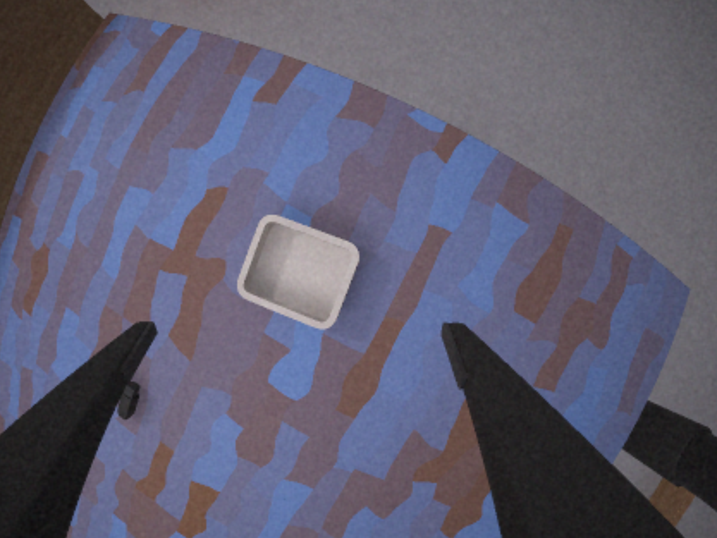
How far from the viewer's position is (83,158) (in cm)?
33.2

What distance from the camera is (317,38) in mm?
1140

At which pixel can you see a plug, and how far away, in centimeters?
[129, 401], 30.8 centimeters

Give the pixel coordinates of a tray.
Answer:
(298,270)

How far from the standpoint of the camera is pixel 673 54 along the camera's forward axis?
43.44 inches

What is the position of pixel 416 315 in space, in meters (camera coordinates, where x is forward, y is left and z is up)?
(0.321, -0.052, -0.042)

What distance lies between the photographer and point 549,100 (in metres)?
1.116

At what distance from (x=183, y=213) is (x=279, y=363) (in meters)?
0.174

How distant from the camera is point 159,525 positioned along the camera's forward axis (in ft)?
1.060

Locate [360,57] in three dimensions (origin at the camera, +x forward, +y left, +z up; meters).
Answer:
(1.135, -0.010, 0.747)

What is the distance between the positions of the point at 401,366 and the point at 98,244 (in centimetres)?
34.6

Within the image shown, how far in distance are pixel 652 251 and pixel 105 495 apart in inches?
67.21

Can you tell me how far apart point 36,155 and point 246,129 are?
0.323 m

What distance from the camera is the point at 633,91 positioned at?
3.634ft

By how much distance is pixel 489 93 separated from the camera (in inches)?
44.18

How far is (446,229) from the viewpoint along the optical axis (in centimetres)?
32.1
